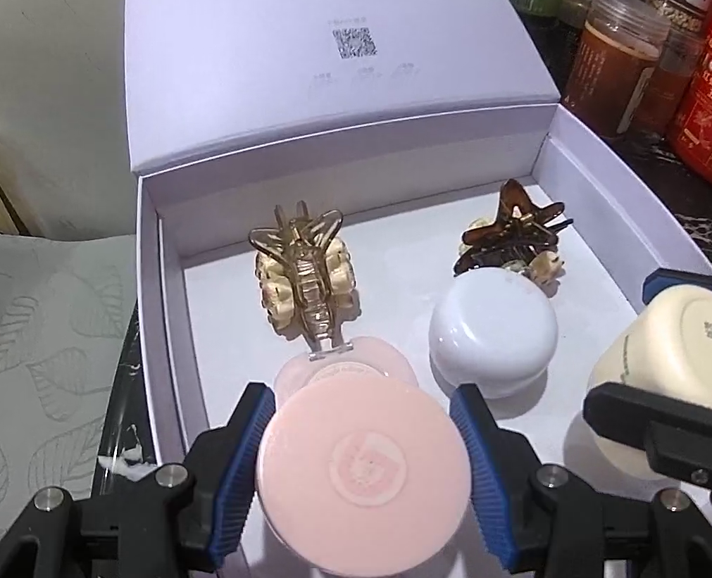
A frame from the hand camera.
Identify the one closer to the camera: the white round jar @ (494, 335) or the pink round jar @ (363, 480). the pink round jar
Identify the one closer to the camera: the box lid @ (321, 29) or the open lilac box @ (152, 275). the open lilac box
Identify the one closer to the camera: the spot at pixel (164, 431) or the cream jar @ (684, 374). the cream jar @ (684, 374)
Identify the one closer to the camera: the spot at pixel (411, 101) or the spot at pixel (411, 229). the spot at pixel (411, 101)
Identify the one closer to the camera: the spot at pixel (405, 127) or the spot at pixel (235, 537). the spot at pixel (235, 537)
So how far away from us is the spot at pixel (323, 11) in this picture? 0.187 metres
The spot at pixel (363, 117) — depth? 0.183 metres
